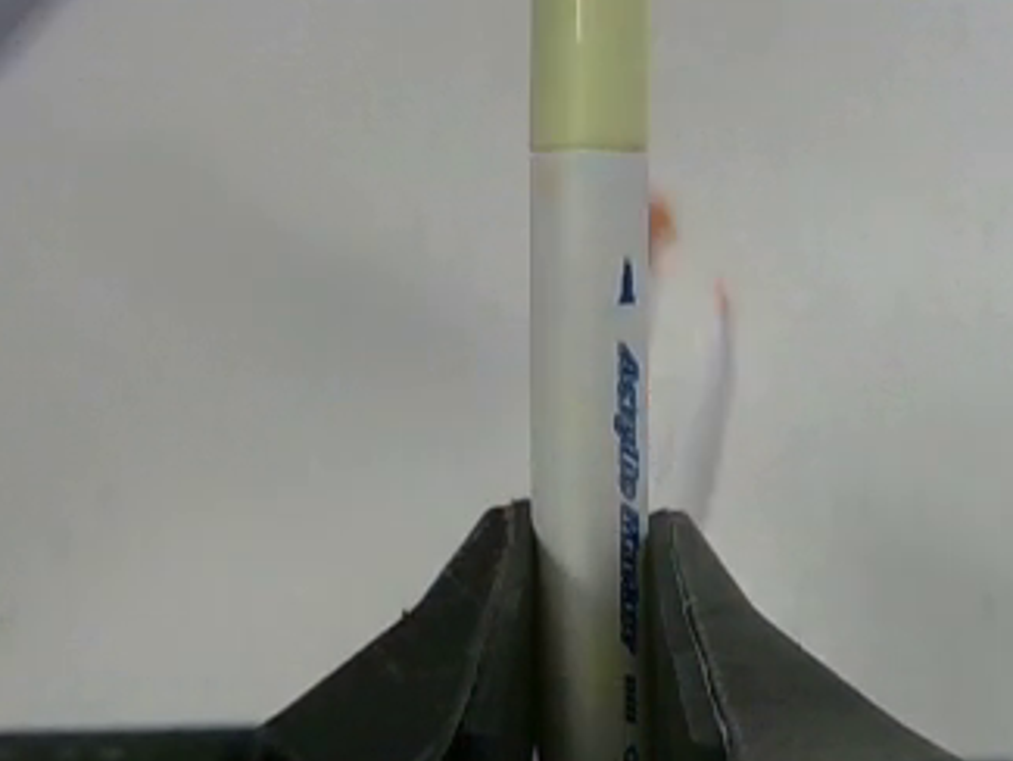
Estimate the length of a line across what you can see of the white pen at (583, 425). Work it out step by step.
True span ≈ 1.2 cm
Edges: (531, 425), (646, 425)
Span in pixels = 646 - 531 = 115 px
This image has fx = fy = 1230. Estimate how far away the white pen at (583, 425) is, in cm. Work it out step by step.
Distance = focal length * true span / span in pixels = 1230 * 1.2 / 115 = 12.8 cm
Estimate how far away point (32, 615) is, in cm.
42.4
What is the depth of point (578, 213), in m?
0.121
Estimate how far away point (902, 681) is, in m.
0.308
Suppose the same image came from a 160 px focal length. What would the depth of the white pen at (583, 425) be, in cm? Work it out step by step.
Distance = focal length * true span / span in pixels = 160 * 1.2 / 115 = 1.7 cm
